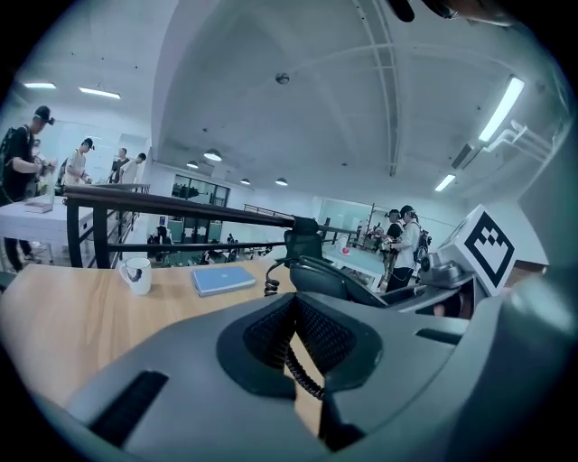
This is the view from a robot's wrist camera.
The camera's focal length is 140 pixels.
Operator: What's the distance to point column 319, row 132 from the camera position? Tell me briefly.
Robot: Roughly 320.1 cm from the viewpoint.
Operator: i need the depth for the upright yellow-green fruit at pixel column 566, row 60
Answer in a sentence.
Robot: I can't find the upright yellow-green fruit in this picture.
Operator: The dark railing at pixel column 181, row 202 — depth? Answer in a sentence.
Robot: It's roughly 52.4 cm from the lens.
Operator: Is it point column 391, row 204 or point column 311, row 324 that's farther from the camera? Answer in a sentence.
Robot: It would be point column 391, row 204.
